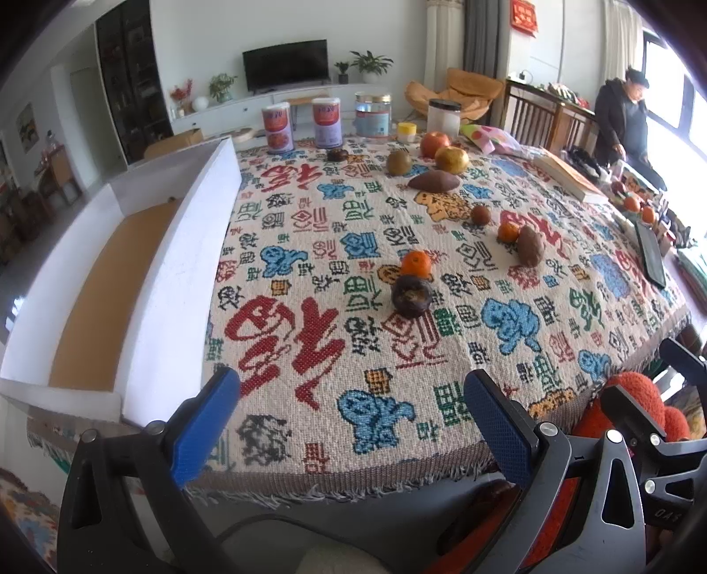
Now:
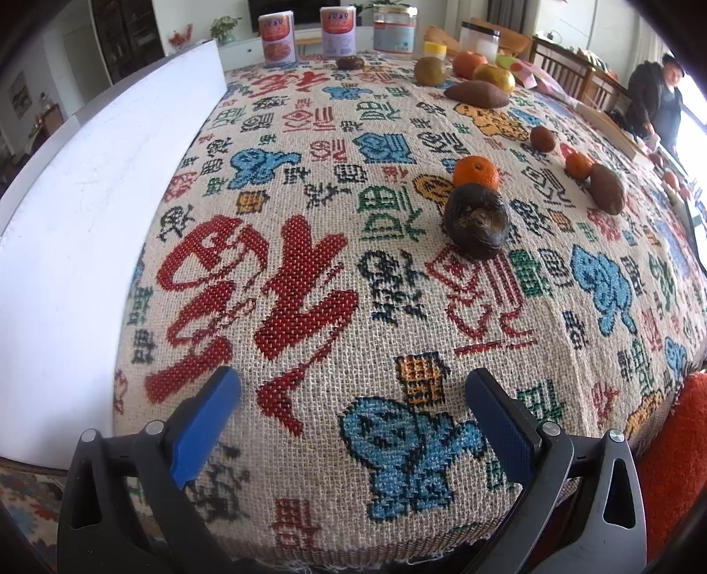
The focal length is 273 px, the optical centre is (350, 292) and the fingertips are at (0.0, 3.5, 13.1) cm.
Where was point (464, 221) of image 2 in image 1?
[401, 298]
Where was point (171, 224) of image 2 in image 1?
[227, 299]
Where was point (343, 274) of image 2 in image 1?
[336, 330]
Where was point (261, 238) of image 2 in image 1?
[290, 311]
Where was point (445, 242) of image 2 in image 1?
[393, 309]
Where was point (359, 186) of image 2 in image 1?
[345, 277]
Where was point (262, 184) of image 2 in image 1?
[285, 275]
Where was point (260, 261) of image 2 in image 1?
[291, 324]
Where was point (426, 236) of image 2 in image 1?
[382, 306]
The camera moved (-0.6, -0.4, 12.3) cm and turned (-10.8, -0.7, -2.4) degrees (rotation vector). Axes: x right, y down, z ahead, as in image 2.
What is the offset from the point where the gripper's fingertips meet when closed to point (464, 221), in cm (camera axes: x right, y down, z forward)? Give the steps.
Match in image 1: (401, 298)
Lens distortion: too large to triangulate
Depth by eye ≈ 12.8 cm
Right of the camera ≈ 5.9 cm
Down from the camera ≈ -3.6 cm
From the fingertips = (right, down, depth) - fingertips = (5.9, -3.6, 12.8) - (0.0, 3.5, 13.1) = (5.9, -7.1, -0.3) cm
Between the fingers? no
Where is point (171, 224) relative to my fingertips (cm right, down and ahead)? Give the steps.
Match in image 1: (227, 299)
Lens distortion: too large to triangulate
Depth by eye ≈ 15.9 cm
Right of the camera ≈ -12.6 cm
Down from the camera ≈ -4.8 cm
From the fingertips = (right, down, depth) - fingertips = (-12.6, -4.8, 15.9) - (0.0, 3.5, 13.1) = (-12.6, -8.3, 2.8) cm
Between the fingers? no
